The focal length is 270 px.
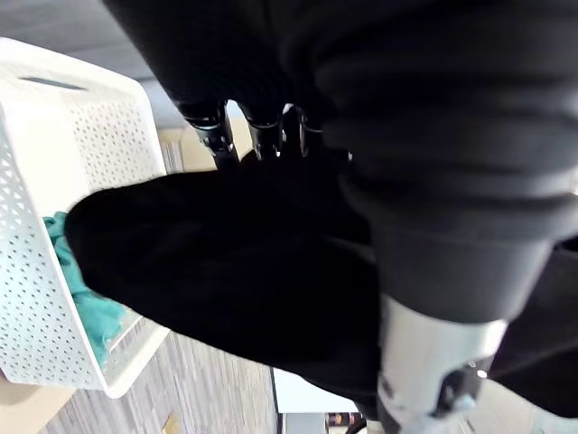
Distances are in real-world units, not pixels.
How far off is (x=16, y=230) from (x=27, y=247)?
0.66 inches

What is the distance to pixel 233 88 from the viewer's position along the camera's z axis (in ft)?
0.27

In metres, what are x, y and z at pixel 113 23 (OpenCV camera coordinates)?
(-0.228, -0.253, 0.335)

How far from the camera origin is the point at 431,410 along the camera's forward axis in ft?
0.29

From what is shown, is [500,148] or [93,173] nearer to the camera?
[500,148]

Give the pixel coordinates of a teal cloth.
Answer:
[86, 308]

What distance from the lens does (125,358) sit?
346mm

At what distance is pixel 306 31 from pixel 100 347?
389 mm

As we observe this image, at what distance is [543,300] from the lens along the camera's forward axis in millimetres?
111

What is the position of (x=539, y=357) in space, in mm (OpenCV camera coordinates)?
(103, 55, 115)

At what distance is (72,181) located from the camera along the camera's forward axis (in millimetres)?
399

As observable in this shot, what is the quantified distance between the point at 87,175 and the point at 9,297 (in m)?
0.23

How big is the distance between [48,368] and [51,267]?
11.8 centimetres

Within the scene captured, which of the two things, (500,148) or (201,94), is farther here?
(201,94)

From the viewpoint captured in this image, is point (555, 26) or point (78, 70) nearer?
point (555, 26)

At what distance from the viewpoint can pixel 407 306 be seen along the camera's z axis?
7.5cm

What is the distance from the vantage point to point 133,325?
41.3cm

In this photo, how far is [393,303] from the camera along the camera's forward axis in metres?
0.08
